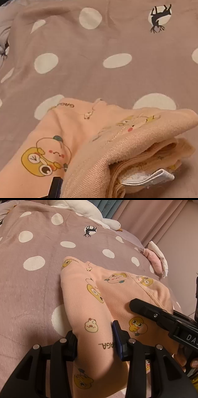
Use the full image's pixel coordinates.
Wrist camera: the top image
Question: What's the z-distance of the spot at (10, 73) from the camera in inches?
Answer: 23.5 inches

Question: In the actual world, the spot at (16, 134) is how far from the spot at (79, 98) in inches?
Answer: 5.5 inches

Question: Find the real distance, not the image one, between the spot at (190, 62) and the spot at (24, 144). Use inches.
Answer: 13.7 inches

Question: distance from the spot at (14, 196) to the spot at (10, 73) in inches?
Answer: 21.6 inches

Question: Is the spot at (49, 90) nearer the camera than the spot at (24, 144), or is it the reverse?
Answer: the spot at (24, 144)

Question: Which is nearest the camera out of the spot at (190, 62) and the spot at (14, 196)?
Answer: the spot at (14, 196)

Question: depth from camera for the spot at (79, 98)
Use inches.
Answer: 14.3 inches

